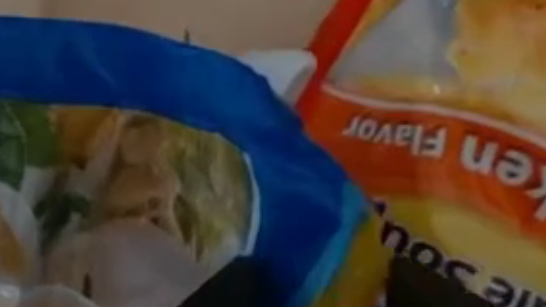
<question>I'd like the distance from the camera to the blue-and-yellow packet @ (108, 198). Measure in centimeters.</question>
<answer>The estimated depth of the blue-and-yellow packet @ (108, 198) from the camera is 10.1 cm.</answer>
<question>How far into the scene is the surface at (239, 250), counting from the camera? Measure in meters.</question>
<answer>Seen from the camera, the surface at (239, 250) lies at a depth of 0.096 m.</answer>
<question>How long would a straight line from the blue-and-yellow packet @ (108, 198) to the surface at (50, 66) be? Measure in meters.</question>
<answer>The Euclidean distance from the blue-and-yellow packet @ (108, 198) to the surface at (50, 66) measures 0.023 m.</answer>
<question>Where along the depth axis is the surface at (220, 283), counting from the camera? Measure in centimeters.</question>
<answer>In this image, the depth of the surface at (220, 283) is roughly 9.1 cm.</answer>
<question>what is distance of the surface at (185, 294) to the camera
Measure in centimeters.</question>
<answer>The surface at (185, 294) lies at roughly 9.9 cm from the camera.</answer>
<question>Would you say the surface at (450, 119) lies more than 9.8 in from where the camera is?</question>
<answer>no</answer>
